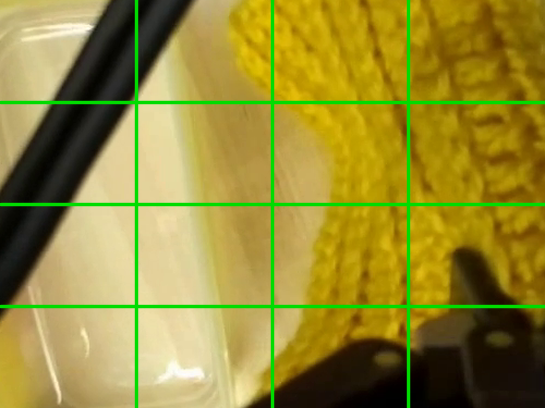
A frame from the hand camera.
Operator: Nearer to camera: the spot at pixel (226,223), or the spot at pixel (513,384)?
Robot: The spot at pixel (513,384).
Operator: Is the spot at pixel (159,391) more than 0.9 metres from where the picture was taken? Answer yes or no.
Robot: No.
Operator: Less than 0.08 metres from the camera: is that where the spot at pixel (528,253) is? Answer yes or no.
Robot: No.
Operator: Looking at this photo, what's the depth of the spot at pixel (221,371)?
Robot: 0.428 metres.
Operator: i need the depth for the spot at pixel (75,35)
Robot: 0.400 metres.
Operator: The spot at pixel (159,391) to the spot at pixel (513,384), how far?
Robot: 0.343 metres.
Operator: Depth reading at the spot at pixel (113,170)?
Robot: 0.412 metres.
